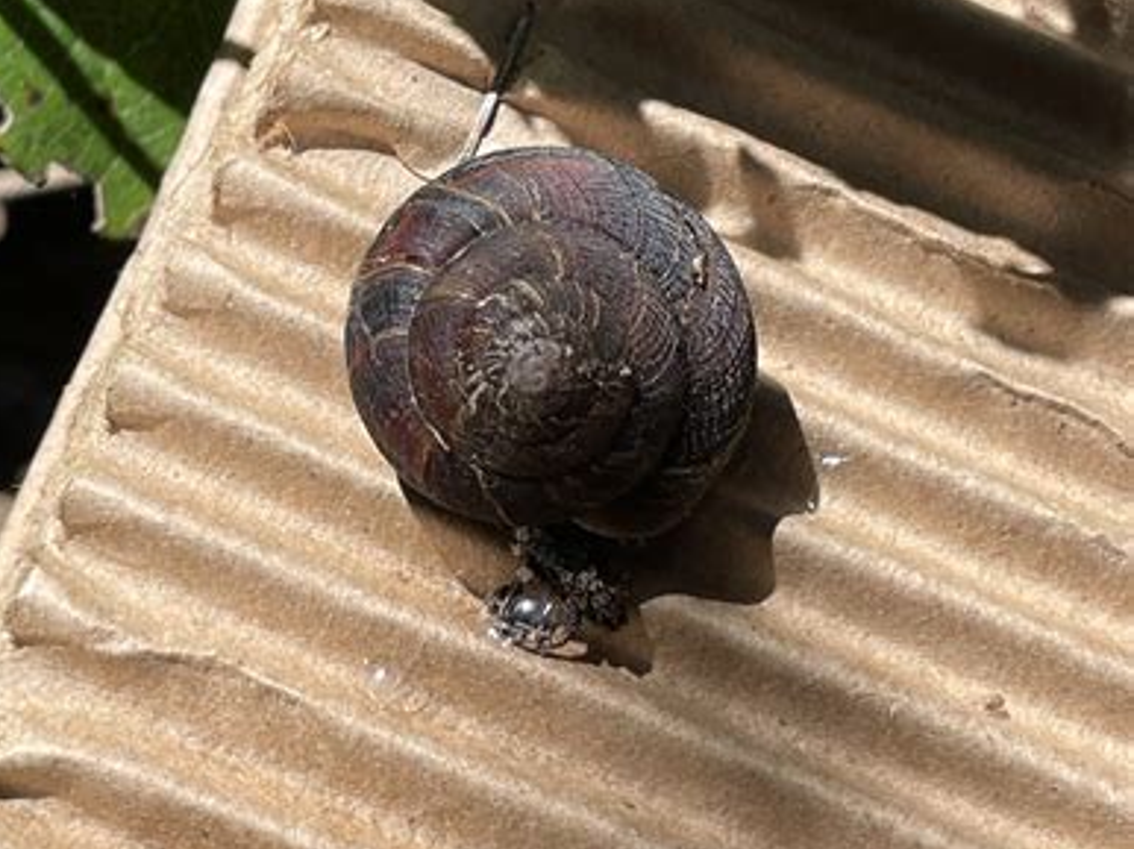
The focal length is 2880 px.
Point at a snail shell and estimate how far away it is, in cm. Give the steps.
Location: (553, 345)
Opposite edges: (362, 262), (744, 424)
Size in the image = sqrt((744 - 362)^2 + (424 - 262)^2) = 415 px
Physical size ≈ 2.4 cm
Distance = focal length * physical size / size in the image = 2880 * 2.4 / 415 = 16.7 cm
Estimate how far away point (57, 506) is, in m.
0.16
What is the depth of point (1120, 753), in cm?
16.0
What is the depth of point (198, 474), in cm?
16.0
